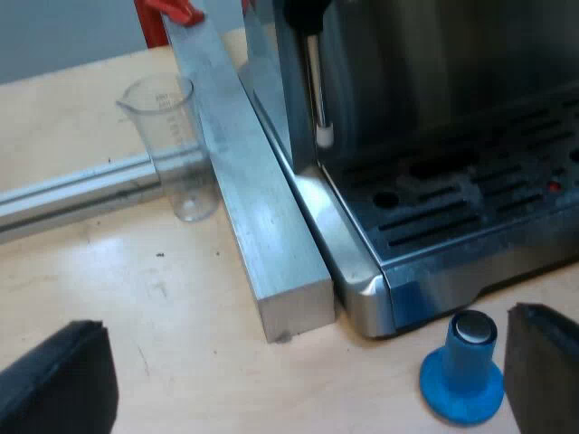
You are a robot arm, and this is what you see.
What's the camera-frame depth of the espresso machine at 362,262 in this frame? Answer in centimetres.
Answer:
35.6 centimeters
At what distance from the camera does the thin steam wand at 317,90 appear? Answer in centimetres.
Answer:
37.7 centimeters
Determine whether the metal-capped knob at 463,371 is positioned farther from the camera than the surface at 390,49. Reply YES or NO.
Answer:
NO
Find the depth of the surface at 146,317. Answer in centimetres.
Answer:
41.2 centimeters
